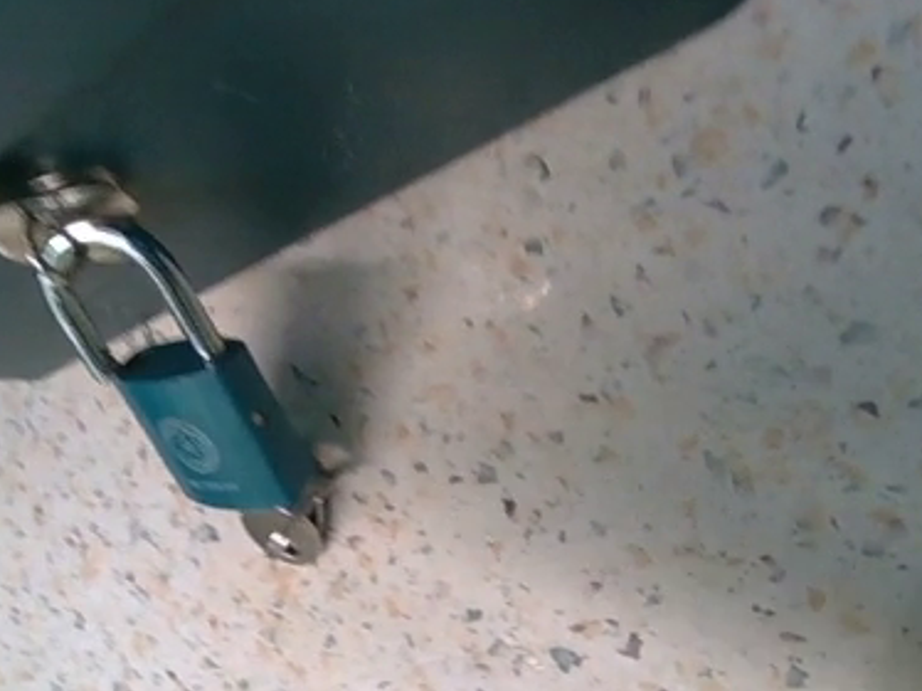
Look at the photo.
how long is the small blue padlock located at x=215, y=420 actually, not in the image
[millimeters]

My estimate is 61 mm.

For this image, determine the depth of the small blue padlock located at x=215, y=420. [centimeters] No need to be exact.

It's about 13 cm away.

